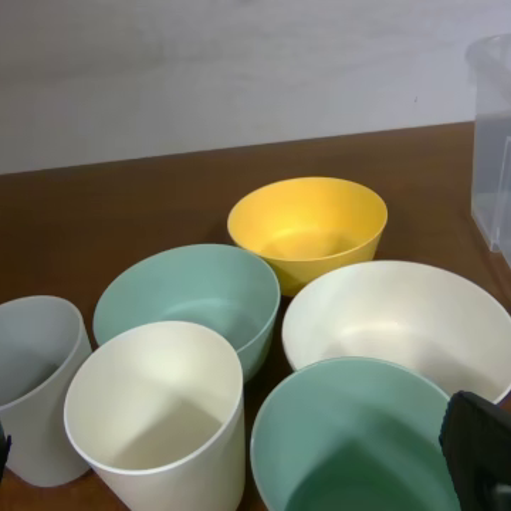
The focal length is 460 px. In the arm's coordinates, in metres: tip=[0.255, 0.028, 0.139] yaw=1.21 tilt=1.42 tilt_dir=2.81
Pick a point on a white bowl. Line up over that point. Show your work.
White bowl: pixel (392, 311)
Where the gripper would land: below the image
Offset right in the image ≈ 0.086 m
Offset up in the image ≈ 0.165 m
Image right, in the arm's axes = (cos(yaw), sin(yaw)) = (cos(1.21), sin(1.21)) = (0.353, 0.936)
Image up, in the arm's axes = (-sin(yaw), cos(yaw)) = (-0.936, 0.353)
Move = offset right × image right + offset up × image up = 0.086 × (0.353, 0.936) + 0.165 × (-0.936, 0.353) = (-0.124, 0.139) m
New position = tip + move = (0.255, 0.028) + (-0.124, 0.139) = (0.131, 0.167) m
Length of the move = √((-0.124)² + 0.139²) = 0.186 m
Lined up before moving (within 0.02 m)? 0.186 ≥ 0.02, so no
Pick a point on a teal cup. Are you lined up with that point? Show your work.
Teal cup: pixel (206, 284)
Where the gripper would land: below the image
Offset right in the image ≈ -0.038 m
Offset up in the image ≈ 0.213 m
Image right, in the arm's axes = (cos(yaw), sin(yaw)) = (cos(1.21), sin(1.21)) = (0.353, 0.936)
Image up, in the arm's axes = (-sin(yaw), cos(yaw)) = (-0.936, 0.353)
Move = offset right × image right + offset up × image up = -0.038 × (0.353, 0.936) + 0.213 × (-0.936, 0.353) = (-0.213, 0.040) m
New position = tip + move = (0.255, 0.028) + (-0.213, 0.040) = (0.042, 0.068) m
Length of the move = √((-0.213)² + 0.040²) = 0.217 m
Lined up (within 0.02 m)? 0.217 ≥ 0.02, so no
